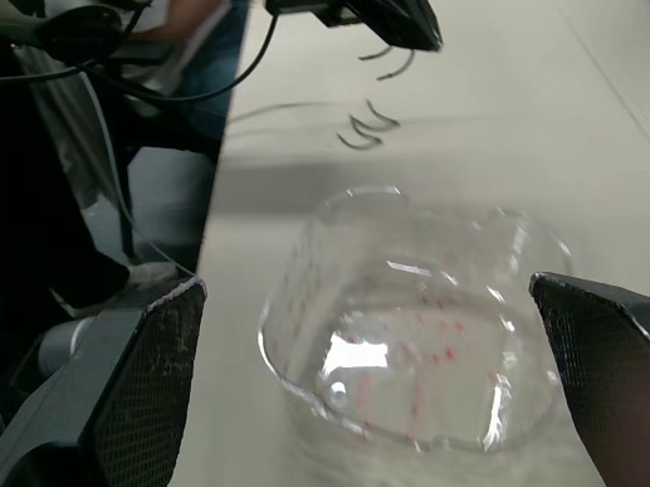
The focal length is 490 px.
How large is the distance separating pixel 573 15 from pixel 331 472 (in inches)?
23.28

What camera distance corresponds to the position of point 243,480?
27.8 cm

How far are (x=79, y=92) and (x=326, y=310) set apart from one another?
0.737 m

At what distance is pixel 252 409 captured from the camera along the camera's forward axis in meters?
0.305

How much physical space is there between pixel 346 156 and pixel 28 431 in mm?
415

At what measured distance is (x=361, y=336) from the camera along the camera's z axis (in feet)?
1.090

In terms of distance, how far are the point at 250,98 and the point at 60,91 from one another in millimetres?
509

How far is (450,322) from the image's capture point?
1.093 feet

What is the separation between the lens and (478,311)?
13.25 inches

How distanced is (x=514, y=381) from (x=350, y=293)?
123 millimetres

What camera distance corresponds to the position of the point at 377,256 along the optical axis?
37.4cm

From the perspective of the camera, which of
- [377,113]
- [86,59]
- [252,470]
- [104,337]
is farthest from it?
[377,113]

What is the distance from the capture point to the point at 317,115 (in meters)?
0.499

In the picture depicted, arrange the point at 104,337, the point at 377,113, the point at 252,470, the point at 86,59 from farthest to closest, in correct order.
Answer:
the point at 377,113, the point at 86,59, the point at 252,470, the point at 104,337

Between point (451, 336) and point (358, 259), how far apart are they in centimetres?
9.0

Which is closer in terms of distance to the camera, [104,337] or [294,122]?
[104,337]

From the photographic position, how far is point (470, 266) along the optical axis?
1.172ft

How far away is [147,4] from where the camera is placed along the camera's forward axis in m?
0.354

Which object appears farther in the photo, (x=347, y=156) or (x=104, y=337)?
(x=347, y=156)

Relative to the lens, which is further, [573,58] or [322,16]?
[573,58]

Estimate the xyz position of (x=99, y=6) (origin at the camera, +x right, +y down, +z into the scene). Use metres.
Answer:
(-0.154, -0.162, 0.339)

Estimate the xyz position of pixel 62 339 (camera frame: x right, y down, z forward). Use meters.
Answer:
(-0.239, 0.087, 0.446)

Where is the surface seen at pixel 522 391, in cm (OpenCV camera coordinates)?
(11.9, 9.0, 29.5)
